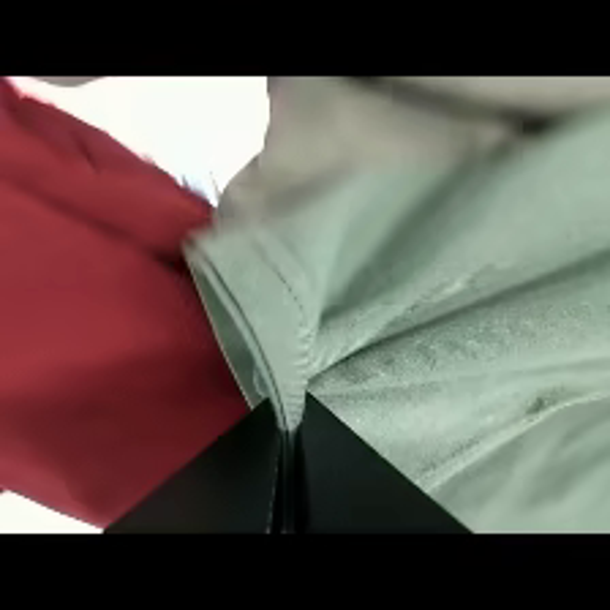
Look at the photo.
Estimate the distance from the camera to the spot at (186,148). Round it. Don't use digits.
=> nine inches
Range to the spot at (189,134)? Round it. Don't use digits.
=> nine inches
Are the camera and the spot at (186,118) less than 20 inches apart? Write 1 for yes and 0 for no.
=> 1
